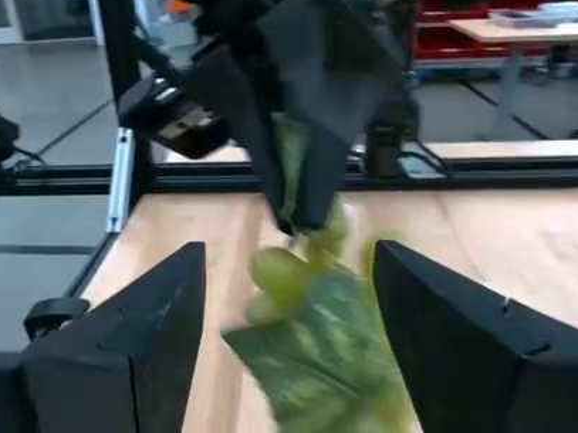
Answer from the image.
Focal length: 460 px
Operator: Quick check: fingertips to the grapes at <286, 277>, along the approach axis, how far in cm? Answer in a sentence.
Robot: That'd be 3.0 cm.
Operator: wrist view, how much up or down to line the jaws with the grapes at <286, 277> in cm? Tell me briefly.
Robot: 2.5 cm down in the wrist view.
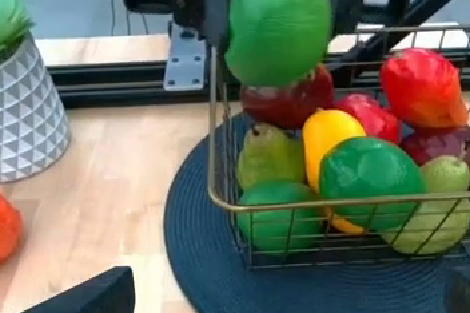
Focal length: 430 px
Operator: Quick check: fingertips to the rough green oval fruit at <279, 27>, along the approach axis, how far in cm? Answer in a sentence.
Robot: That'd be 10.8 cm.
Operator: wrist view, how much up or down to line the jaws with the rough green oval fruit at <279, 27> in cm? Tell me briefly.
Robot: 6.9 cm up in the wrist view.
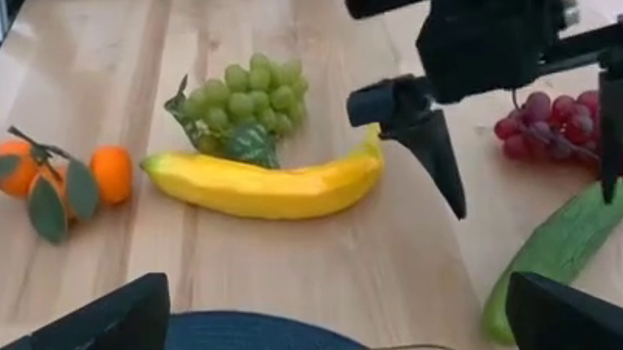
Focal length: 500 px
Operator: Quick check: fingertips to the banana at <264, 181>, along the approach axis, how far in cm? Answer in a sentence.
Robot: That'd be 24.4 cm.
